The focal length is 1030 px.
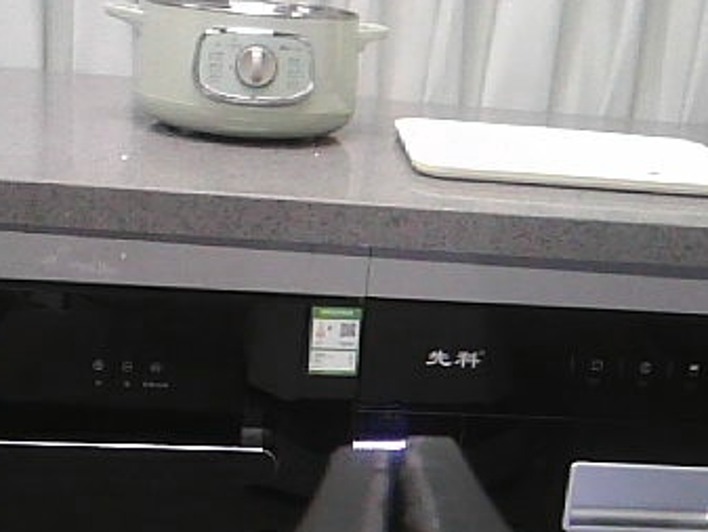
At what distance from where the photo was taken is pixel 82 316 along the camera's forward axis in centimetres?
91.4

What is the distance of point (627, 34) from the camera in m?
1.48

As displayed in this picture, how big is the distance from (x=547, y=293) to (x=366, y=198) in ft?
0.61

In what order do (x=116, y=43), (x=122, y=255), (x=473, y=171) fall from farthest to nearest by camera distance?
(x=116, y=43)
(x=473, y=171)
(x=122, y=255)

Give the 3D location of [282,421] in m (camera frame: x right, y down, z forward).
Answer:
(-0.066, 0.143, 0.959)

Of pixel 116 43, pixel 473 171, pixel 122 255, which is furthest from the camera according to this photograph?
pixel 116 43

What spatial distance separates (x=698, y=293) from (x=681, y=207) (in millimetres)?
88

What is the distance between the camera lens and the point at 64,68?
4.862 feet

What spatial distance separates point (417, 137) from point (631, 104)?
52.2 centimetres

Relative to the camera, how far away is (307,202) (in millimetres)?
886

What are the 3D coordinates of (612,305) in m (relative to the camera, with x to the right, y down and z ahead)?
(0.236, 0.037, 0.945)

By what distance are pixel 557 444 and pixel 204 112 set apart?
0.48 meters

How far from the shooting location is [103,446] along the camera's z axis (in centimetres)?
92.8

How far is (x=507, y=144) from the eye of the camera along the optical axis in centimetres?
118.1

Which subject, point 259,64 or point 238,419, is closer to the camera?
point 238,419

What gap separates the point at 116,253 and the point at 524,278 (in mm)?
358

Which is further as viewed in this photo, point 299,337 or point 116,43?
point 116,43

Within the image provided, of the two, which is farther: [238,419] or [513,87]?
[513,87]

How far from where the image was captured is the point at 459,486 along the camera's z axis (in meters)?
0.10

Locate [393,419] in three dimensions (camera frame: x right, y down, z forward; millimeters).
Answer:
(37, 143, 967)

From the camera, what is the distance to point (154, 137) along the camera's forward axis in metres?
1.07

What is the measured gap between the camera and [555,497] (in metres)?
1.00

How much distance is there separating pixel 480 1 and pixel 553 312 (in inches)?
26.98
